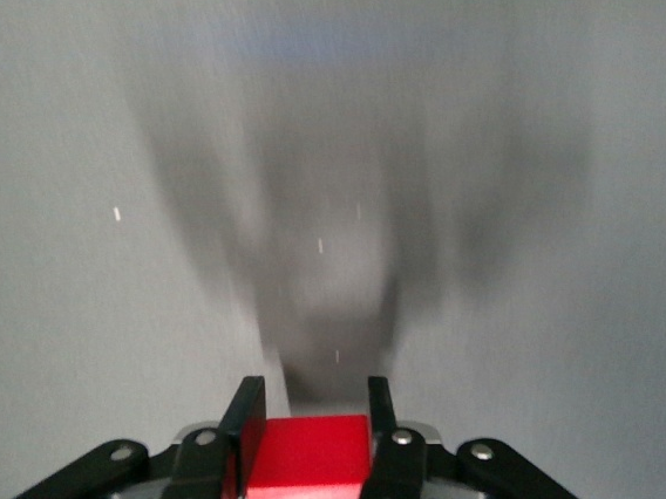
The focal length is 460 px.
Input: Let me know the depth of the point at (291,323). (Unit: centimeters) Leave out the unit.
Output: 17.0
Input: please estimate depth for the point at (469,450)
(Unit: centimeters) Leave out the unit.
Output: 10.8
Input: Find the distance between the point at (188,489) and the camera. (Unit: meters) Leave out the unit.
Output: 0.091
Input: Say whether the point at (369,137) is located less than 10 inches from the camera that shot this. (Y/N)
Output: Y
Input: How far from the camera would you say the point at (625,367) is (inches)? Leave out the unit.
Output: 6.8
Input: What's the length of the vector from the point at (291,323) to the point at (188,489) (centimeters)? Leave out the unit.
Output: 8.3
